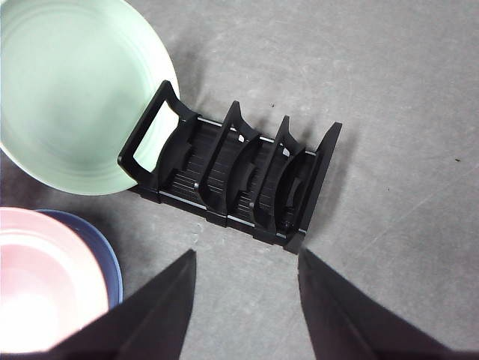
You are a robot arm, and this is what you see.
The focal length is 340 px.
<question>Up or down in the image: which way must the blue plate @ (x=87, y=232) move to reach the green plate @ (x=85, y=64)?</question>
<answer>up</answer>
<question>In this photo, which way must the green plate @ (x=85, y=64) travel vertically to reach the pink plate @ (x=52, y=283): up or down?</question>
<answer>down</answer>
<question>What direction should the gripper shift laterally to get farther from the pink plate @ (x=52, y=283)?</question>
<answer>right</answer>
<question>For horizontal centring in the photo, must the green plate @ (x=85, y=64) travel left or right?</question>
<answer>right</answer>
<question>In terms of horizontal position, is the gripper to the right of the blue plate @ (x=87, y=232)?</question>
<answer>yes</answer>
